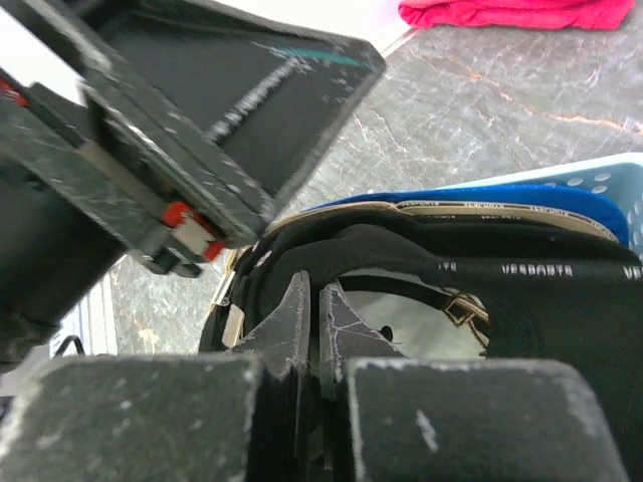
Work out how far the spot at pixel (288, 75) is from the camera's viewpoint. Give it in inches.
Around 4.5in.
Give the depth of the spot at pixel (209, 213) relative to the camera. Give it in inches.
Around 3.9in.
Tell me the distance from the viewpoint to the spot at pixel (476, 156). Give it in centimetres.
Around 36.1cm.
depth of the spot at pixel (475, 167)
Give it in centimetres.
Around 35.8cm.
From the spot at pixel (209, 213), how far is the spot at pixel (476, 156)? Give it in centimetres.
Around 32.1cm.
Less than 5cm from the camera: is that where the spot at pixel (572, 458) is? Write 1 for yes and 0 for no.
1
